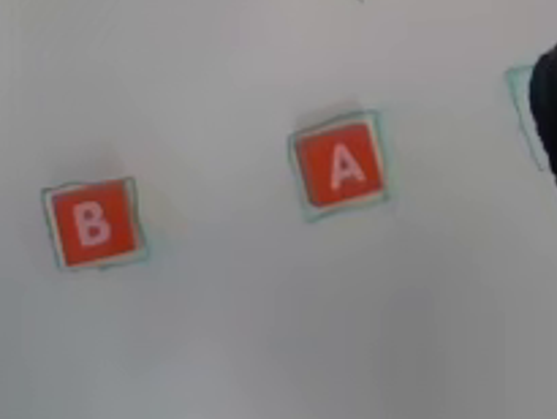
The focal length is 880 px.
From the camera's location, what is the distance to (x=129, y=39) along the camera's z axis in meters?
0.371

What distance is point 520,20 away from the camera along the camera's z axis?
418 millimetres

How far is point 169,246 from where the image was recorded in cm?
38.4

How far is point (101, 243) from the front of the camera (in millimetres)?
362

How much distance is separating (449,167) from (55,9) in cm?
19.0

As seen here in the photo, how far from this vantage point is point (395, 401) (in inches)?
16.47

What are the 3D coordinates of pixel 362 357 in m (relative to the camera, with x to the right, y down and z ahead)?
(0.035, 0.064, 0.412)

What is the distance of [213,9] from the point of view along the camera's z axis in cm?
37.9

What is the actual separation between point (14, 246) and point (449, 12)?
8.67 inches

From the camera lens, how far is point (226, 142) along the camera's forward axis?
0.387m

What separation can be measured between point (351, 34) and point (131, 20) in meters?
0.099

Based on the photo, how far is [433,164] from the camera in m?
0.413

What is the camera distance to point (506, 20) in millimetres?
416

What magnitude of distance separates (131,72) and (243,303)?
112 millimetres

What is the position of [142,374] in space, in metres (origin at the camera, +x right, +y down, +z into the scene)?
(-0.060, 0.071, 0.386)

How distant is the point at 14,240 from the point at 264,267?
11.0cm

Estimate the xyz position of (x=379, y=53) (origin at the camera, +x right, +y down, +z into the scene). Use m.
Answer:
(0.044, -0.071, 0.401)
